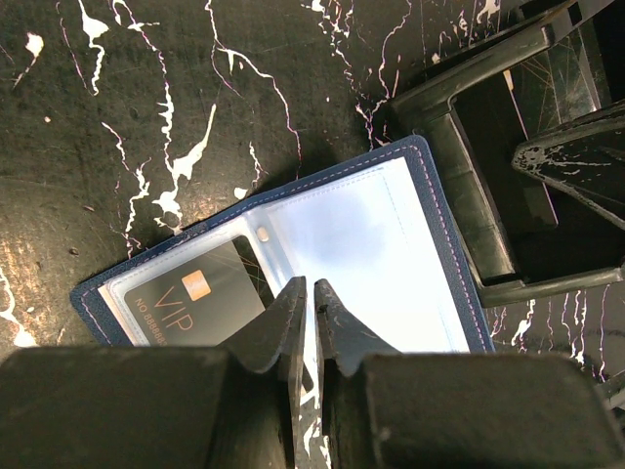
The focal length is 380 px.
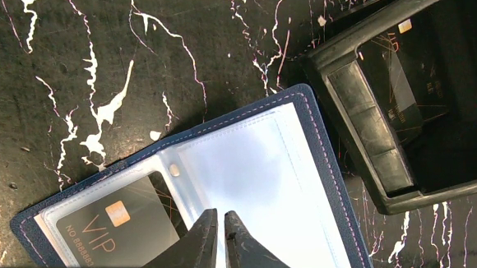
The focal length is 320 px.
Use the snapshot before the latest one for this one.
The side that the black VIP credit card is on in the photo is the left.
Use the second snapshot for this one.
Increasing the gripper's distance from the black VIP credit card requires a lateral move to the right.
